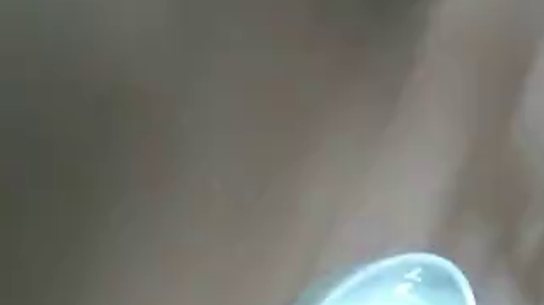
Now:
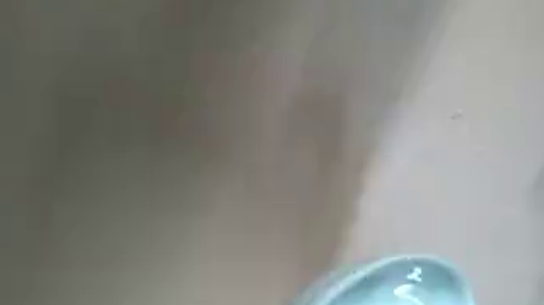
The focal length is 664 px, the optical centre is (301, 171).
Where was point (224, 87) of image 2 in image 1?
[173, 47]
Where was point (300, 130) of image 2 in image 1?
[252, 89]
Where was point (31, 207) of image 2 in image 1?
out of view
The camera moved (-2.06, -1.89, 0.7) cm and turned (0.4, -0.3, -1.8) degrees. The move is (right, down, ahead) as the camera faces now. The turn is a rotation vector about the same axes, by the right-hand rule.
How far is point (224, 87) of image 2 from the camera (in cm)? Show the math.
Same point in image 1: (173, 47)
Lens distortion: small
Without the rotation = (173, 47) rotated by (-0.4, 0.3, 1.8) degrees = (181, 48)
Shift in x = 181 - 224 = -43 px
Pixels from centre = 181 - 301 = -120 px
Depth = (focal length * move right - pixels from centre * move ahead) / shift = (664 * (-2.06) - (-120) * 0.7) / (-43) = (-1367.84 - (-84)) / (-43) = -1283.84 / (-43) = 29.9 cm
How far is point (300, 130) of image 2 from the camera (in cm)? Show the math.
Same point in image 1: (252, 89)
Lens distortion: small
Without the rotation = (252, 89) rotated by (-0.4, 0.3, 1.8) degrees = (258, 92)
Shift in x = 258 - 300 = -42 px
Pixels from centre = 258 - 301 = -43 px
Depth = (focal length * move right - pixels from centre * move ahead) / shift = (664 * (-2.06) - (-43) * 0.7) / (-42) = (-1367.84 - (-30.1)) / (-42) = -1337.74 / (-42) = 31.9 cm
